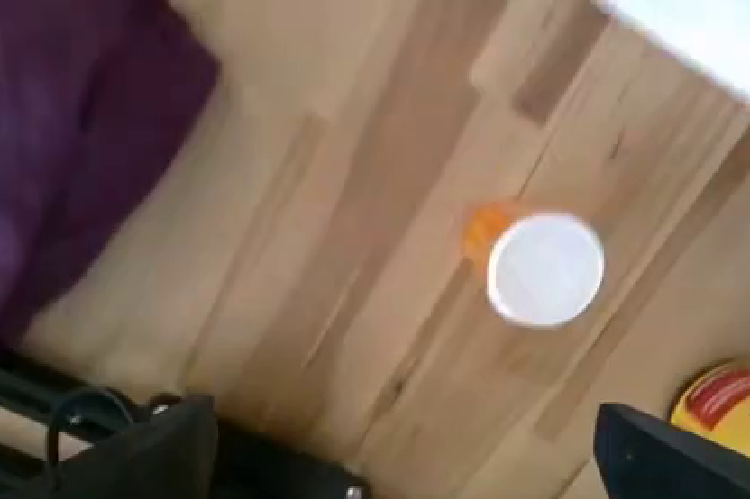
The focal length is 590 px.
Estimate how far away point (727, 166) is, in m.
0.292
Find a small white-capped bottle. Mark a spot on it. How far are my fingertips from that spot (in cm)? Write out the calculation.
Where the fingertips would meet: pixel (417, 431), depth ~ 11.0 cm
Small white-capped bottle: pixel (545, 271), depth ~ 23.5 cm
Ahead = object depth - fingertip depth = 23.5 - 11.0 = 12.5 cm
Right of the fingertips ~ 6.3 cm
Down from the fingertips ~ -4.2 cm
Total distance = sqrt(ahead**2 + right**2 + down**2) = sqrt(12.5**2 + 6.3**2 + (-4.2)**2) = 14.6 cm
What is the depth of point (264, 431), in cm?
32.5
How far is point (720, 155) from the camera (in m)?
0.290
